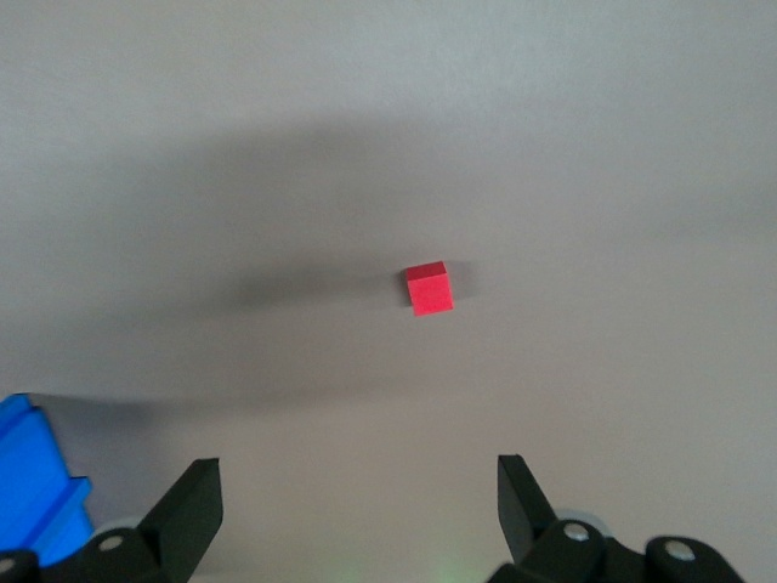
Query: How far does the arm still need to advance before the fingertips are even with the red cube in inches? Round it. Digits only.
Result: 10
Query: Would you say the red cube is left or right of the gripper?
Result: right
